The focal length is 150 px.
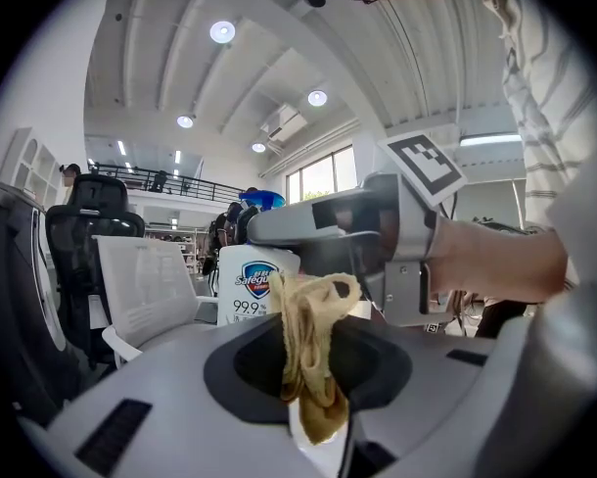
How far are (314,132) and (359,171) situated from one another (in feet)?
7.575

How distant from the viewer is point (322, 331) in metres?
0.064

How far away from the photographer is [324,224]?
0.114 metres

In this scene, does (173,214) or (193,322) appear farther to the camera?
(173,214)

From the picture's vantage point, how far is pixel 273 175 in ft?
21.300

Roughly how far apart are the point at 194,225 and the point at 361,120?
6.321 meters

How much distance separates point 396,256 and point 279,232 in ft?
0.316

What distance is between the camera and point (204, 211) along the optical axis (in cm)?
481.2

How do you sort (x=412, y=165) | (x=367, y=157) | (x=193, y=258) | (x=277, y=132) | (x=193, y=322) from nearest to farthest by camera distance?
1. (x=412, y=165)
2. (x=193, y=322)
3. (x=367, y=157)
4. (x=277, y=132)
5. (x=193, y=258)

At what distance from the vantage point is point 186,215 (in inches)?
184.11

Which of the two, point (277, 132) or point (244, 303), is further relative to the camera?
point (277, 132)

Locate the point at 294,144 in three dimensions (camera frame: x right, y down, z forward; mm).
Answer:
(-180, -3714, 5271)

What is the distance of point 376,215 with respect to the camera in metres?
0.112

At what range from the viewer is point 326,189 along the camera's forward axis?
16.791ft

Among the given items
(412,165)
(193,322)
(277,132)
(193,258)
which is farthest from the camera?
(193,258)

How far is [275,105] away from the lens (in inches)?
157.80

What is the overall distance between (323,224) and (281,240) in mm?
36

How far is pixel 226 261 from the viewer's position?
13.2 cm

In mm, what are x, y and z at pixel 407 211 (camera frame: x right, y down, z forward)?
(82, -21, 97)

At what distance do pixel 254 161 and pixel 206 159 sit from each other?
7.041ft

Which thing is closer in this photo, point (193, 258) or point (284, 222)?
point (284, 222)

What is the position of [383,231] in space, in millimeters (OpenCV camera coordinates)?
(69, -6, 111)

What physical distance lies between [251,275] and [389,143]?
0.568 ft
